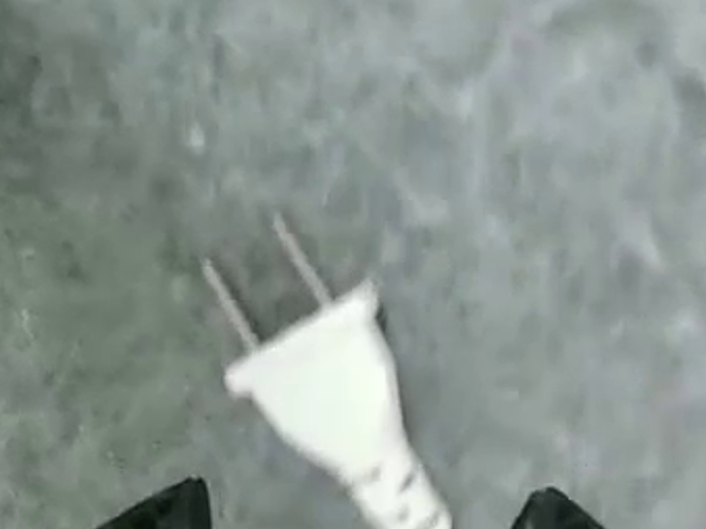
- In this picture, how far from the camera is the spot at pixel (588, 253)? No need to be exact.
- 5 in.
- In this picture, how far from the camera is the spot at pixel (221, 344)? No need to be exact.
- 6 in.
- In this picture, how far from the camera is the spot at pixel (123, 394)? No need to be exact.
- 6 in.
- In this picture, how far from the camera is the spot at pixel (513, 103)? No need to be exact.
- 5 in.
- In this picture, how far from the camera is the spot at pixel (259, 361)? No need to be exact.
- 6 in.
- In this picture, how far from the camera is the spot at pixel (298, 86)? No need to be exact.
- 6 in.
